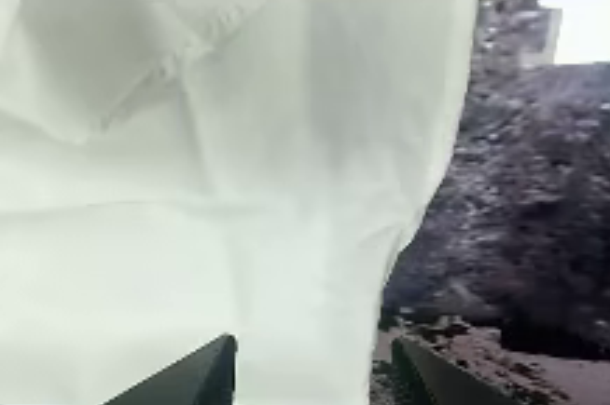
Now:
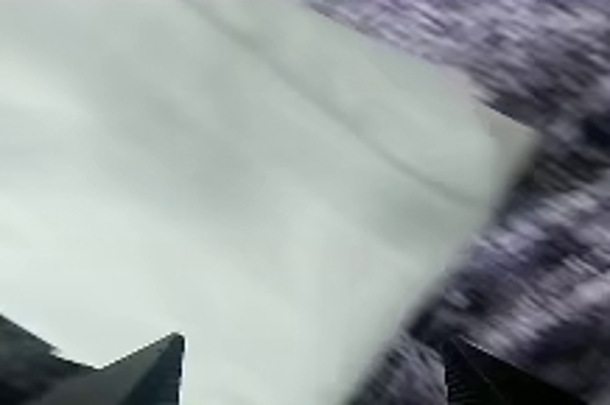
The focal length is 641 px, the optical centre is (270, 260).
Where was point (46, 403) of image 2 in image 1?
on the gripper
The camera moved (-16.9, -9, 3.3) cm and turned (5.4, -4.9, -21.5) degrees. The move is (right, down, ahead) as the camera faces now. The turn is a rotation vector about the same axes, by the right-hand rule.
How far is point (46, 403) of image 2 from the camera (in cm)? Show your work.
Match in image 1: it moves with the camera, so can't triangulate
Estimated depth ≈ 12.0 cm
